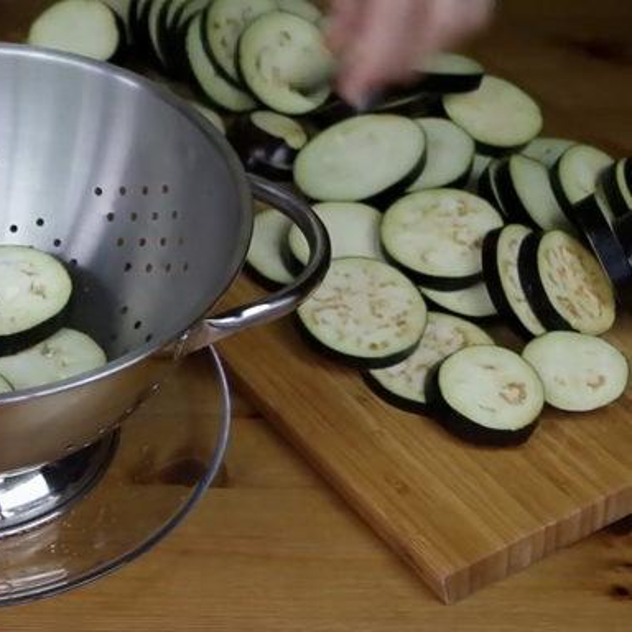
what depth is the colander handle seen at (287, 292) at
Measure in mm. Roughly is fine. -> 836mm
